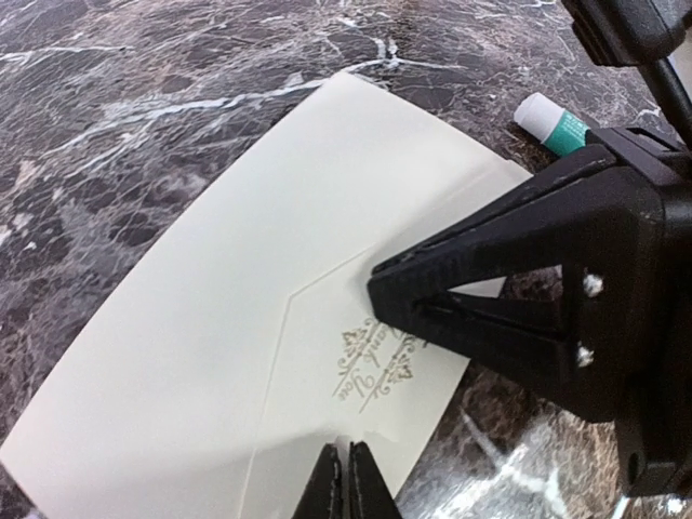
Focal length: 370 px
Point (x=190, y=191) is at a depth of 13 cm.
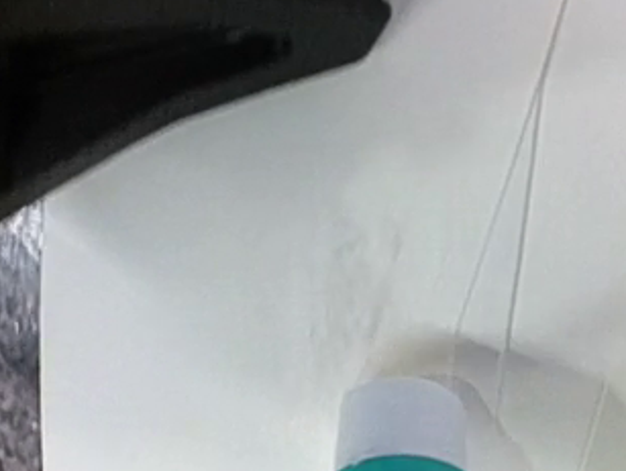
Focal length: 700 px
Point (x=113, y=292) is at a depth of 13 cm.
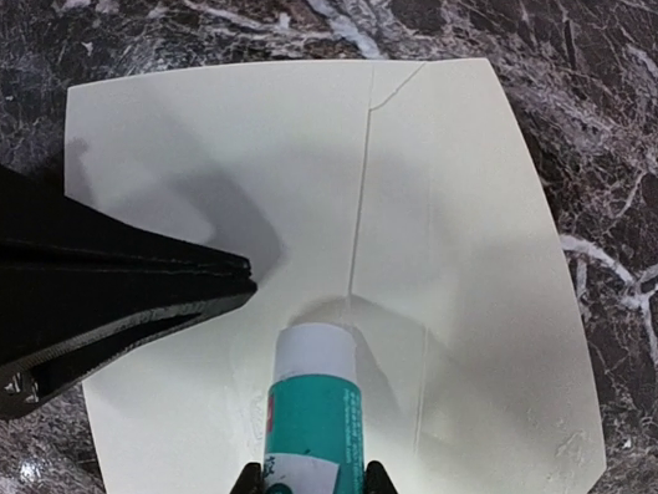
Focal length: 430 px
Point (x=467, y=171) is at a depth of 11 cm.
